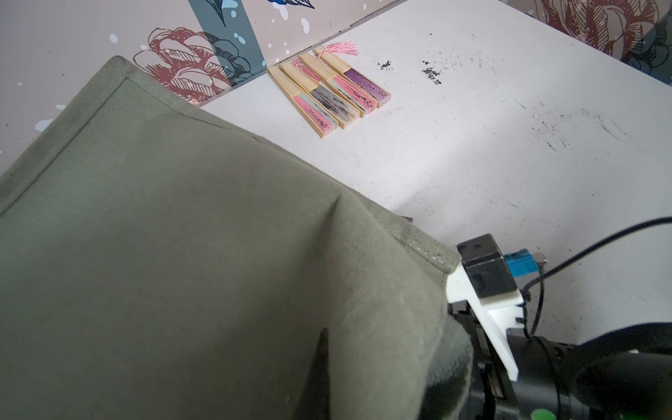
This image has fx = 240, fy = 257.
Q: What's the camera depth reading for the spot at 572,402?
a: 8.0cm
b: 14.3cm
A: b
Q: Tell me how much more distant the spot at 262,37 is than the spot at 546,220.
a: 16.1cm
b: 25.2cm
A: a
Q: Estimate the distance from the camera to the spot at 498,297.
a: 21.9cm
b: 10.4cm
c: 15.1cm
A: c
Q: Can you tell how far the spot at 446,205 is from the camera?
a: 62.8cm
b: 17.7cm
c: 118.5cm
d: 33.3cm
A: d
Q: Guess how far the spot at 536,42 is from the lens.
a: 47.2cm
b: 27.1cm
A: a
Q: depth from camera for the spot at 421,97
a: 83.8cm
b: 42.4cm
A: b
